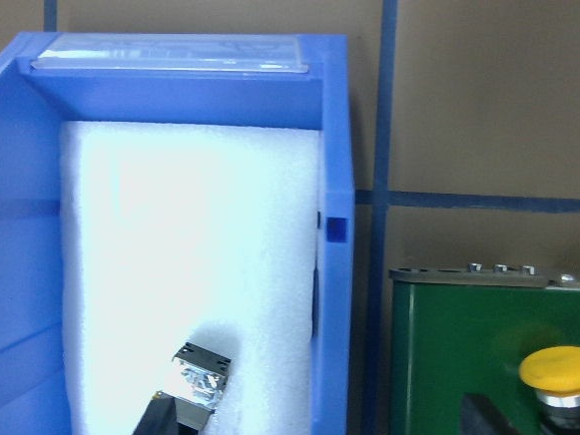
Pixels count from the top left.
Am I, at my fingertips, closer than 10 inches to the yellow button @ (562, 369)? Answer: yes
